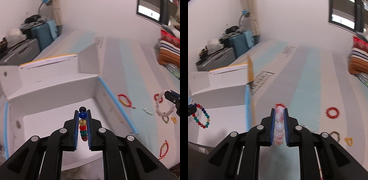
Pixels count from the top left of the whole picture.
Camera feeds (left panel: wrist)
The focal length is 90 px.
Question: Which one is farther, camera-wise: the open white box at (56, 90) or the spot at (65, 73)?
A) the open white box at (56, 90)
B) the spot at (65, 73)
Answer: B

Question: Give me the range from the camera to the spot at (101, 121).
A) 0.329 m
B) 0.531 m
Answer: A

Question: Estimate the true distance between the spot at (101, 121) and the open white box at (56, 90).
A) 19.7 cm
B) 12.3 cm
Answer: A

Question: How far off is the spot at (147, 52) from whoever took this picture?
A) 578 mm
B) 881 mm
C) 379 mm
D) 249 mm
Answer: B

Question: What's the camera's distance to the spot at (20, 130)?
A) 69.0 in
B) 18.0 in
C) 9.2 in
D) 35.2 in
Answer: C

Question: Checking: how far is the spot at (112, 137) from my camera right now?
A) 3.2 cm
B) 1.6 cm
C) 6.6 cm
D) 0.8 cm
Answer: C

